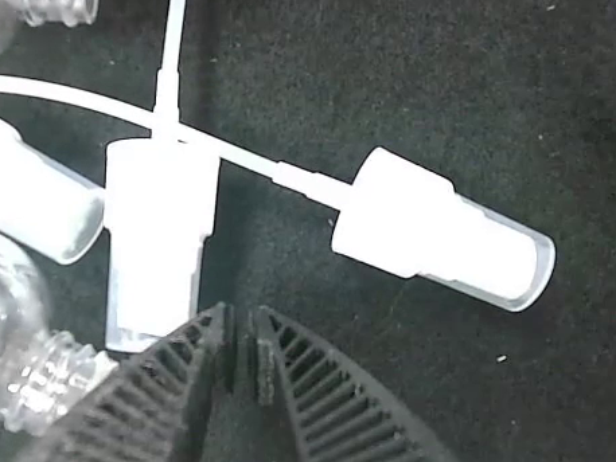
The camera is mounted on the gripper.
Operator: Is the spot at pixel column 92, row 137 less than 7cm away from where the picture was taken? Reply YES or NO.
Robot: NO
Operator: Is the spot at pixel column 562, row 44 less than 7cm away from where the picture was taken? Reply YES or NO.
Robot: NO
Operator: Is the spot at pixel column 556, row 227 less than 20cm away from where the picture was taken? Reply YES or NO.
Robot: YES
